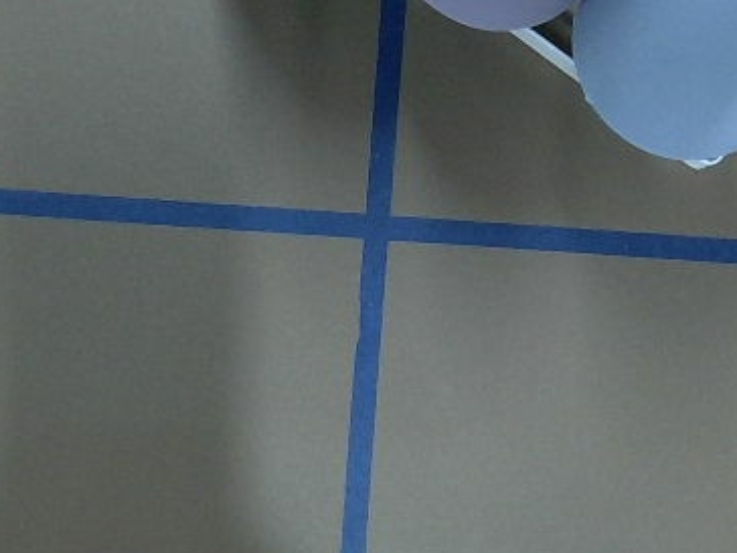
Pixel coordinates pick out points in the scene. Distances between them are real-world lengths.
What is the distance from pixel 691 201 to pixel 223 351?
0.198 m

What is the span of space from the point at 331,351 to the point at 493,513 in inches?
3.63

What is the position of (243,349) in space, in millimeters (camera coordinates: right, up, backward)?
(-50, -29, -376)

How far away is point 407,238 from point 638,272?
0.094 metres

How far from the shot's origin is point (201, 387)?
37.6 cm

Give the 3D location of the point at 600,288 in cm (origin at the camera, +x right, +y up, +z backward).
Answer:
(9.4, -0.5, -37.5)

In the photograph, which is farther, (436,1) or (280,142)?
(280,142)

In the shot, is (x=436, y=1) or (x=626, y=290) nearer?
(x=436, y=1)

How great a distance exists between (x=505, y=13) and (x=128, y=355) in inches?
7.71

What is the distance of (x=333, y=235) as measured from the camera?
0.376 metres

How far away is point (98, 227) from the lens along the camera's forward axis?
1.234 ft

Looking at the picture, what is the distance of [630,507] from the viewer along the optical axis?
37.5cm

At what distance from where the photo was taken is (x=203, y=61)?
376mm

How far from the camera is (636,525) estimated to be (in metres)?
0.375

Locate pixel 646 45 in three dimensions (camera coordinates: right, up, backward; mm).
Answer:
(80, 67, -269)

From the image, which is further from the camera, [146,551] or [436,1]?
[146,551]

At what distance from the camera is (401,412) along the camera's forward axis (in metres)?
0.375

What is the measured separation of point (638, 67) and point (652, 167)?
105 mm

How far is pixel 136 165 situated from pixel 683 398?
239 mm

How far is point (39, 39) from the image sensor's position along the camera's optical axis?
37.6 cm

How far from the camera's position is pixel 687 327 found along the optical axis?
1.231 feet
